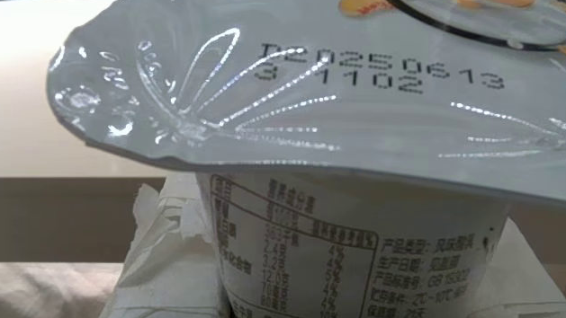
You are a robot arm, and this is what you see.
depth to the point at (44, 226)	0.434 m
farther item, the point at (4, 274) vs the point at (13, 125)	the point at (4, 274)
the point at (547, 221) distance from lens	0.427 m
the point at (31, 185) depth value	0.409 m
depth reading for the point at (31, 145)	0.432 m
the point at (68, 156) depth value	0.421 m
